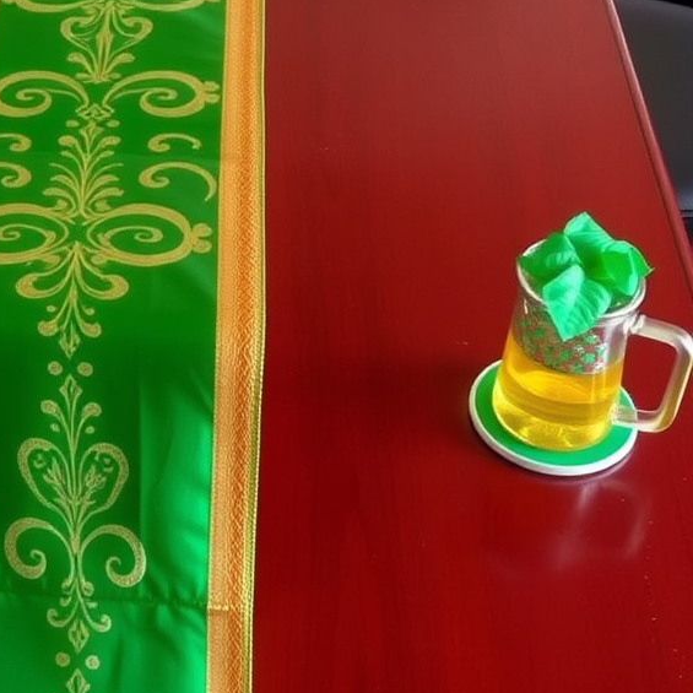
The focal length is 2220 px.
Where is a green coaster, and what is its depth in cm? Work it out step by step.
Position in the image: (535, 453)
Edge pixels: (469, 415), (618, 463)
Size in the image = sqrt((618 - 469)^2 + (463 - 415)^2) = 157 px
Real size ≈ 9.4 cm
Distance from the camera = focal length * real size / size in the image = 2220 * 9.4 / 157 = 132.9 cm
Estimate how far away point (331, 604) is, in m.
1.286
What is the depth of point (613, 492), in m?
1.317
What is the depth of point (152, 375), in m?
1.329
